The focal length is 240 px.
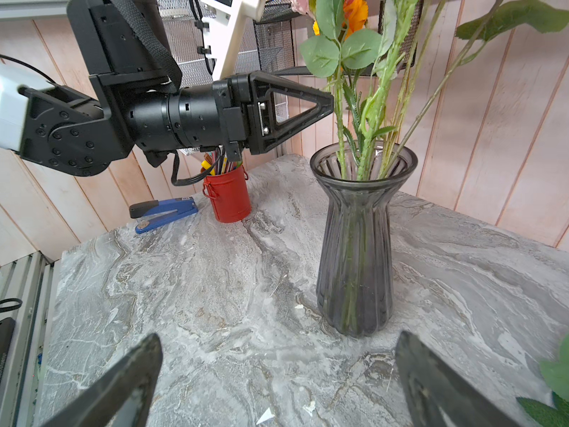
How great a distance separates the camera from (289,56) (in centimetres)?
64.0

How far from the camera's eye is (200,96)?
21.9 centimetres

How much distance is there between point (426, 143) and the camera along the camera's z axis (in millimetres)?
498

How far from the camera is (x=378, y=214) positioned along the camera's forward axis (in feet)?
0.81

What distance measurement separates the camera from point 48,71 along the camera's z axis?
1.582 feet

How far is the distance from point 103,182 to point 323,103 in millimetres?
645

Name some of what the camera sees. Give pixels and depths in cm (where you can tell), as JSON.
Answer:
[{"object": "blue stapler", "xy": [164, 212], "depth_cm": 59.6}, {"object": "dark ribbed glass vase", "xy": [356, 240]}]

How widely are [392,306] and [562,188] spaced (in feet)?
1.05

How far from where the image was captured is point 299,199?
60.9cm

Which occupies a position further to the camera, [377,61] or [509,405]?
[509,405]

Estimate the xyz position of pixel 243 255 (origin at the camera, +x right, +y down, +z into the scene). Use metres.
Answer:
(-0.081, 0.076, 0.471)

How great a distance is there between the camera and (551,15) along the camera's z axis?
18.7 centimetres

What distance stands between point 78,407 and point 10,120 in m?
0.25

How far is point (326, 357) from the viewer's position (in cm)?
30.4

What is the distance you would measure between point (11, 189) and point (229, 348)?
60.2 cm

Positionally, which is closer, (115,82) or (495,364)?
(115,82)

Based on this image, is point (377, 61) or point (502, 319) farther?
point (502, 319)

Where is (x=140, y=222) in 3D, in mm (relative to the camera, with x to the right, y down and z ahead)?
(-364, 21, 596)
